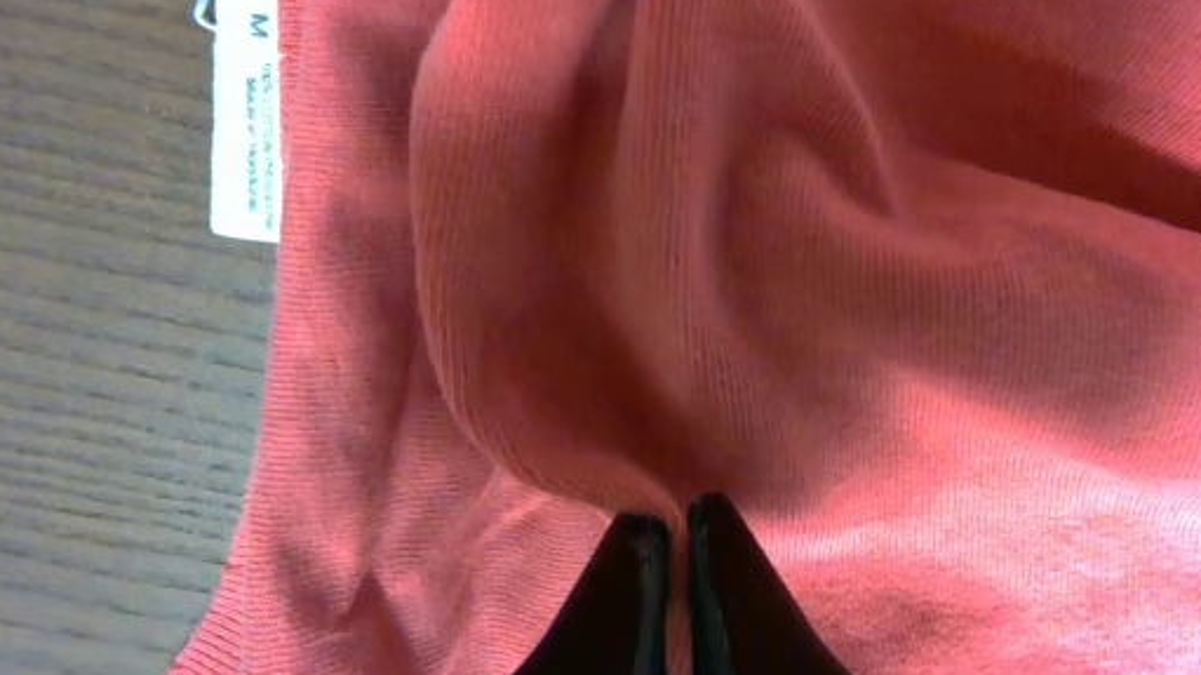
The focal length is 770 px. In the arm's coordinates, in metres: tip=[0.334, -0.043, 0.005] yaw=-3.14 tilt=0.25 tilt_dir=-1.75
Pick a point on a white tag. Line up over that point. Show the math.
White tag: pixel (247, 107)
Going straight down, the gripper lands at: (667, 488)
Error right in the picture ≈ -0.053 m
Error up in the picture ≈ 0.051 m
Picture right, in the arm's axes = (cos(yaw), sin(yaw)) = (cos(-3.14), sin(-3.14)) = (-1.000, -0.002)
Picture up, in the arm's axes = (-sin(yaw), cos(yaw)) = (0.002, -1.000)
Move = error right × picture right + error up × picture up = -0.053 × (-1.000, -0.002) + 0.051 × (0.002, -1.000) = (0.053, -0.051) m
Target = tip + move = (0.334, -0.043) + (0.053, -0.051) = (0.387, -0.094) m
Distance to move = √(0.053² + (-0.051)²) = 0.074 m
Lined up before moving (within 0.02 m)? 0.074 ≥ 0.02, so no
